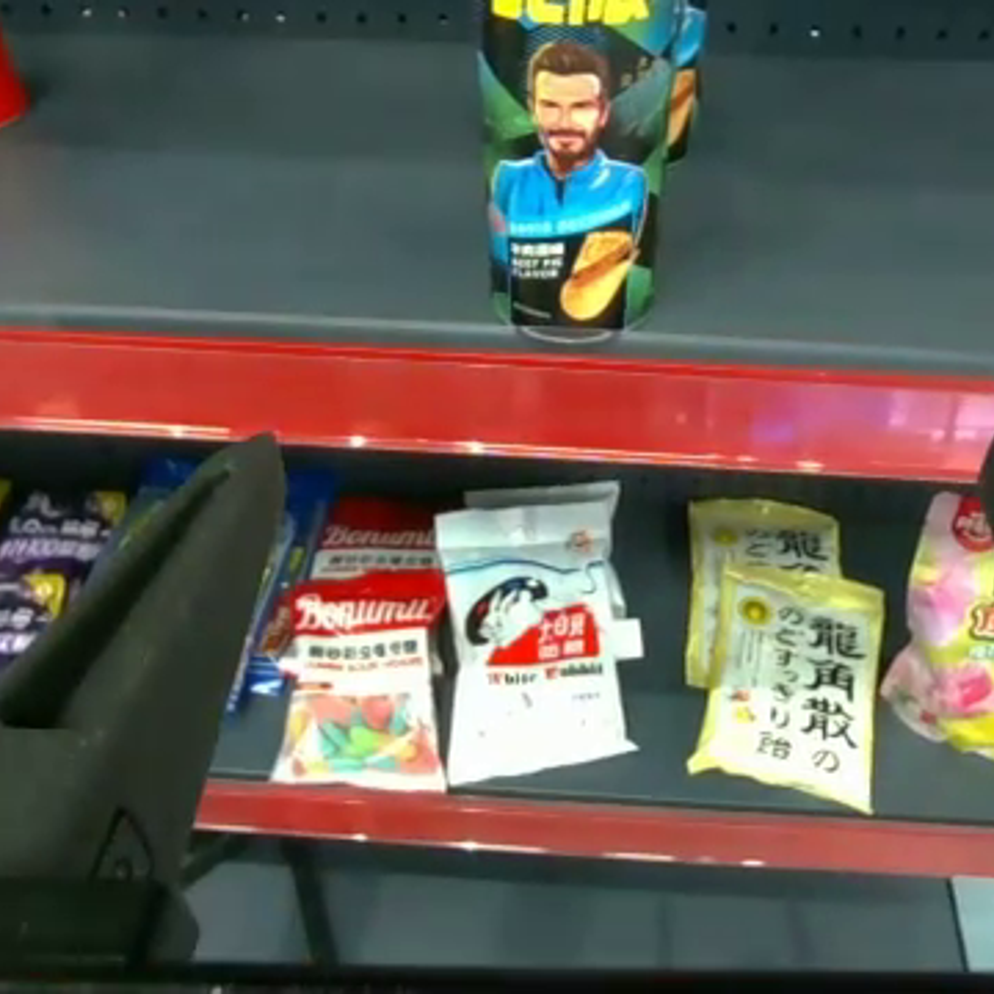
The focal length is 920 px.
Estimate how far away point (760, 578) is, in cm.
76.7
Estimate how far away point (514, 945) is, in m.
0.974
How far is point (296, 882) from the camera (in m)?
1.013
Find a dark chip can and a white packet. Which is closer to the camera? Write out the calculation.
Dark chip can: pixel (575, 53), depth ≈ 27.0 cm
White packet: pixel (539, 722), depth ≈ 68.7 cm
Compare the depths: 27.0 < 68.7
Closer to the camera: dark chip can
